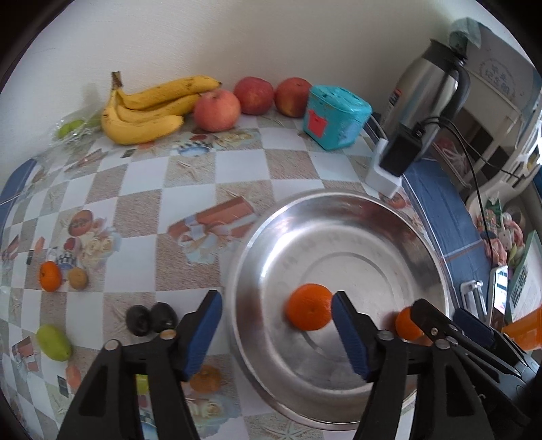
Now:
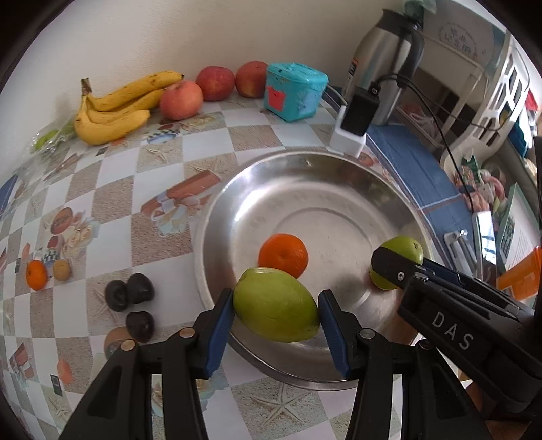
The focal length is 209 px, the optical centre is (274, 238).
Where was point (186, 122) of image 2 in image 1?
[220, 135]
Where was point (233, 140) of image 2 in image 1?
[269, 166]
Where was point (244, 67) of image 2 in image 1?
[285, 83]
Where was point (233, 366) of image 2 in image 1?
[247, 397]
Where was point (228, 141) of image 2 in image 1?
[264, 166]
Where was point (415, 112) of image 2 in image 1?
[448, 147]
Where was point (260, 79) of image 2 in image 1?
[301, 99]
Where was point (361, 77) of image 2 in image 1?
[403, 108]
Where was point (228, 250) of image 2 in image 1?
[257, 291]
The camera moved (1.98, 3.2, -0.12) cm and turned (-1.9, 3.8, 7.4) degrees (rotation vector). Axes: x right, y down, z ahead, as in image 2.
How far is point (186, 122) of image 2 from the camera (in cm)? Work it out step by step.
Same point in image 1: (220, 135)
Lens distortion: too large to triangulate
Estimated depth ≈ 27.1 cm
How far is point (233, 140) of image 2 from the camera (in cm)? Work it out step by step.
Same point in image 1: (269, 166)
Lens distortion: too large to triangulate
Estimated depth ≈ 25.5 cm
